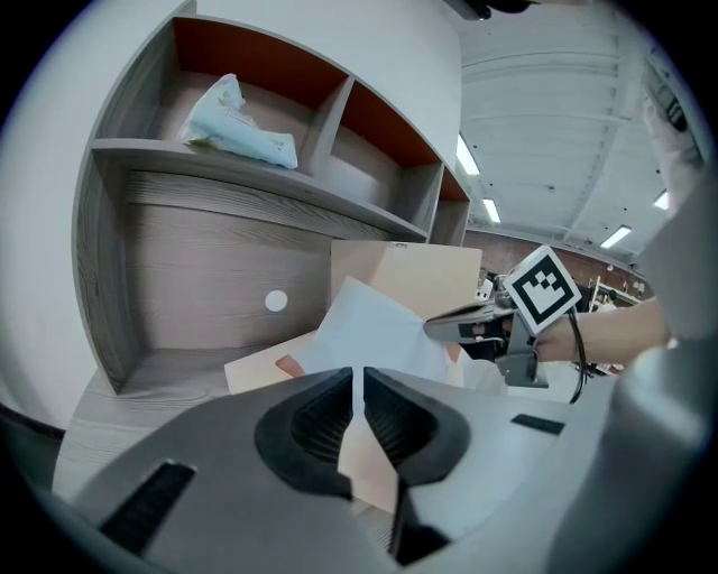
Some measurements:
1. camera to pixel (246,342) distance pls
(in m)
0.333 metres.
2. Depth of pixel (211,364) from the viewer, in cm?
24.5 centimetres.
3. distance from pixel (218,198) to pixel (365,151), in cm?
35.4 centimetres.
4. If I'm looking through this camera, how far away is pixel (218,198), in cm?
21.9 centimetres.
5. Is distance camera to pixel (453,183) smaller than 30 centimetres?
No.
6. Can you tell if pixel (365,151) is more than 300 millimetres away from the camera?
Yes.
